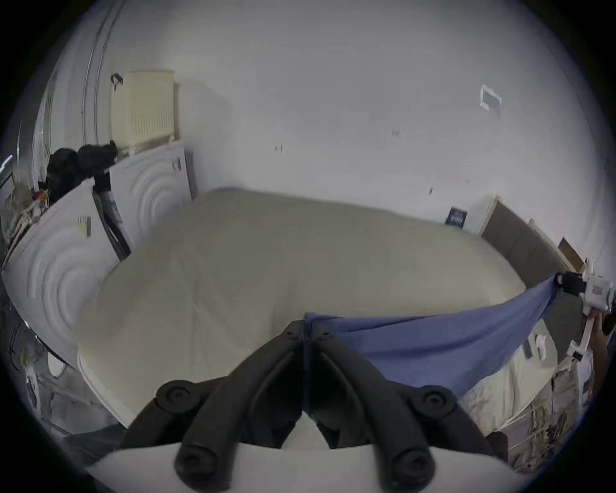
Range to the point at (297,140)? Depth: 904 mm.
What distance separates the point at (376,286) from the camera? Approximately 534 mm.
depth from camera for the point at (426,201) Approximately 1013 mm.
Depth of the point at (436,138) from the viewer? 772 mm, roughly.
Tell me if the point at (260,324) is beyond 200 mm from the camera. Yes
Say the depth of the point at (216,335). 358 mm or so.
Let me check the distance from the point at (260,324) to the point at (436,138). Somewhere around 1252 mm.
